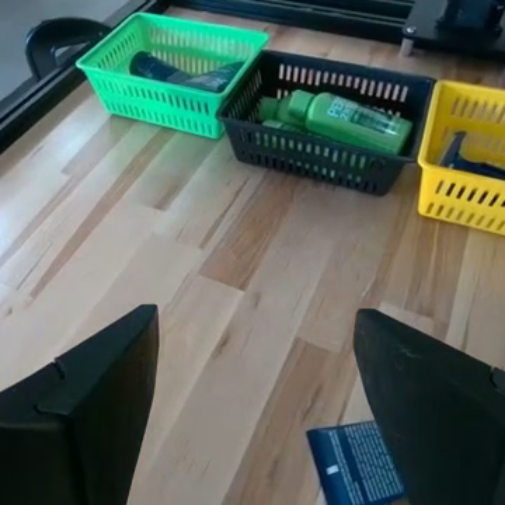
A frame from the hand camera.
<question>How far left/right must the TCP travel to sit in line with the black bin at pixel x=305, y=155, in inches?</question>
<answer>Right by 2.3in</answer>
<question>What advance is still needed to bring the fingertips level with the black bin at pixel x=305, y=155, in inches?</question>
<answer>10.6in</answer>
